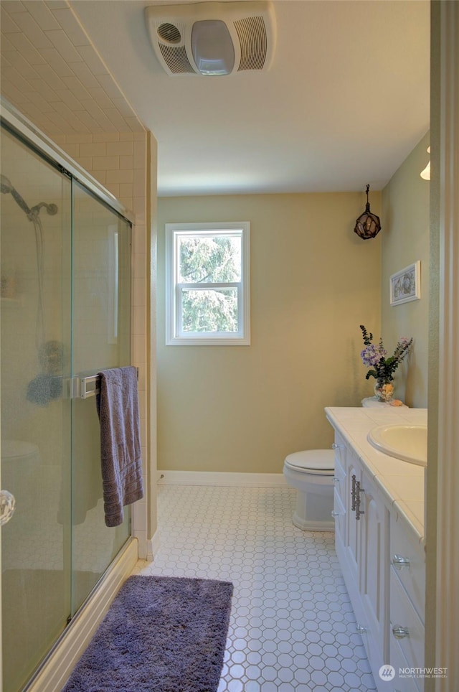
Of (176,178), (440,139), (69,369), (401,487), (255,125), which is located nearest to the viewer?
(440,139)

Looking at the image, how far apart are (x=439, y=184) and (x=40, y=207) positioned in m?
1.20

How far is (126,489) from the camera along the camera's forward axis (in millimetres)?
1749

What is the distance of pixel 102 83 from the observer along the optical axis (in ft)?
5.70

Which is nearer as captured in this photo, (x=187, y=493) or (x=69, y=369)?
(x=69, y=369)

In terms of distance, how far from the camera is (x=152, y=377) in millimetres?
2180

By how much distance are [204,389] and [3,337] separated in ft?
7.14

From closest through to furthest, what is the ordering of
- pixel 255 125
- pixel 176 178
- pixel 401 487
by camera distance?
pixel 401 487 < pixel 255 125 < pixel 176 178

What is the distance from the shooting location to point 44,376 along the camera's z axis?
133 cm

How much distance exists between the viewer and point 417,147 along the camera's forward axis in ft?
7.42

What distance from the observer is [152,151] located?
215 cm

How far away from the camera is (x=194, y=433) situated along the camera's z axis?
3219 mm

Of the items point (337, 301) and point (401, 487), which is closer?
point (401, 487)

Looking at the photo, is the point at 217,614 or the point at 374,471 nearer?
the point at 374,471

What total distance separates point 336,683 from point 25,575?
1.14 metres

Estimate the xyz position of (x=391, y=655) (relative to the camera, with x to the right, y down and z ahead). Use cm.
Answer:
(45, 87, 107)

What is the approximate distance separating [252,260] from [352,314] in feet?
3.03

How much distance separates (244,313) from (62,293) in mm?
1883

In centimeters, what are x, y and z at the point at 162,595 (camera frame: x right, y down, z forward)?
(-32, 118, 181)

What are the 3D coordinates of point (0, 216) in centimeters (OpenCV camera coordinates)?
(-65, -37, 108)

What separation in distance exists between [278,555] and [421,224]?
6.80 feet

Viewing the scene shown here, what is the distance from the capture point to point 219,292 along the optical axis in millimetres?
3248

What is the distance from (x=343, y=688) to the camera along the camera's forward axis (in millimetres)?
1334
